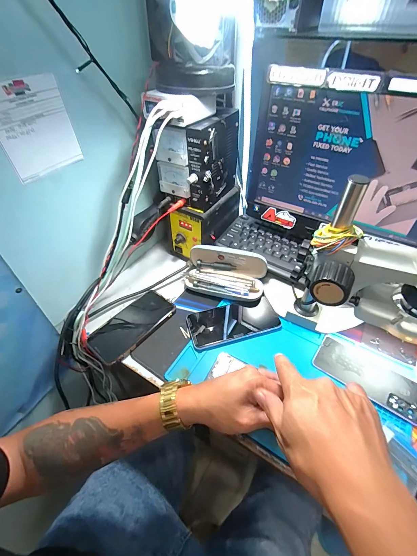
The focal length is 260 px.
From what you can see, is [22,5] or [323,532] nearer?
[22,5]

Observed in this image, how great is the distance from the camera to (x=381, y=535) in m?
0.16

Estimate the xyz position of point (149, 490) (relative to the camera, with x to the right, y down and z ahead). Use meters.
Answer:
(-0.104, 0.373, 0.464)

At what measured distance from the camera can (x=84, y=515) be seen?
1.420ft

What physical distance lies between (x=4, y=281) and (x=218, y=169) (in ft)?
1.30

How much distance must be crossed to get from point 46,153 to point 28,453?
1.273 feet

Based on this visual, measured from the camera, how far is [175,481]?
0.52 m

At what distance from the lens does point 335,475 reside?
0.19 m

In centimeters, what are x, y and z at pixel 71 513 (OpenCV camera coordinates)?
(-23.0, 39.3, 44.0)

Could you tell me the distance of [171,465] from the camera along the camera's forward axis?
21.04 inches

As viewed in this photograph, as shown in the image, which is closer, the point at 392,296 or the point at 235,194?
the point at 392,296

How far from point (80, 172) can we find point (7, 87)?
12.8 cm

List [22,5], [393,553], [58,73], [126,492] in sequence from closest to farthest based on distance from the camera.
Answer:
[393,553]
[22,5]
[58,73]
[126,492]

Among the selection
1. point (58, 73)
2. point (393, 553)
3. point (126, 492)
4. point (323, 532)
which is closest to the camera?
point (393, 553)

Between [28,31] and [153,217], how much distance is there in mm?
301

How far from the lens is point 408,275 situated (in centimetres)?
33.0

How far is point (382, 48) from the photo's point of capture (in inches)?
36.42

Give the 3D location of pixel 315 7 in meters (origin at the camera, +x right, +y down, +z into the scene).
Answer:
(0.218, -0.555, 0.540)

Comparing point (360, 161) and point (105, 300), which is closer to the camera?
point (360, 161)

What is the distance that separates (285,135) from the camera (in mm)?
452

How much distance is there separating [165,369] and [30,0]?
48.0cm

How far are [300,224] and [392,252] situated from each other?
0.630ft

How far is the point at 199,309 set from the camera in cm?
52.1
